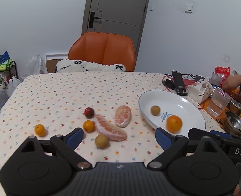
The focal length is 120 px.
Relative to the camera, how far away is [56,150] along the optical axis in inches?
2.98

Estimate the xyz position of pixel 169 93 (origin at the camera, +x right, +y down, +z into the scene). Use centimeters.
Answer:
(16.6, -1.6, 39.7)

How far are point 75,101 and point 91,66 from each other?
489mm

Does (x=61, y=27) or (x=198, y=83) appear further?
(x=61, y=27)

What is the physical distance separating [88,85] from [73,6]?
147.2 centimetres

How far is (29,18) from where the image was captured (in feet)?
3.363

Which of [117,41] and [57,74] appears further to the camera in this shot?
[117,41]

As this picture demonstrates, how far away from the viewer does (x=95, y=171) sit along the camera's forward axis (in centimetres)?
5.4

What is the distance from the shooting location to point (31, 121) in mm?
240

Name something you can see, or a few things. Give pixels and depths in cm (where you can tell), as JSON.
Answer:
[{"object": "tissue pack", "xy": [199, 92], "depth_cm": 43.9}, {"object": "steel bowl", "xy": [235, 125]}, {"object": "phone stand", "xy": [179, 84], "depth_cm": 50.6}, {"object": "small brown fruit", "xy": [155, 110], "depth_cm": 33.0}, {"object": "dark red fruit", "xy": [89, 113], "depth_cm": 28.5}, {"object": "orange chair", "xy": [102, 53], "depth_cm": 85.5}]

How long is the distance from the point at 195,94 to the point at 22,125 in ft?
2.023

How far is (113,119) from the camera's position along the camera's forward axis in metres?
0.306

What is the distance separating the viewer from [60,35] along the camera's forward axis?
135.7 cm

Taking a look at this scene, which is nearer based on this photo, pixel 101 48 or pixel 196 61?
pixel 101 48

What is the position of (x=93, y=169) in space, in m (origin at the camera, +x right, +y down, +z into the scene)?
(-0.015, 0.037, 0.056)

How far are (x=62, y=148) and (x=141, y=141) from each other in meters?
0.214

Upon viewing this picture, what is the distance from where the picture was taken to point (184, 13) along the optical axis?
923mm

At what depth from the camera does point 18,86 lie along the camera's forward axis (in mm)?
346
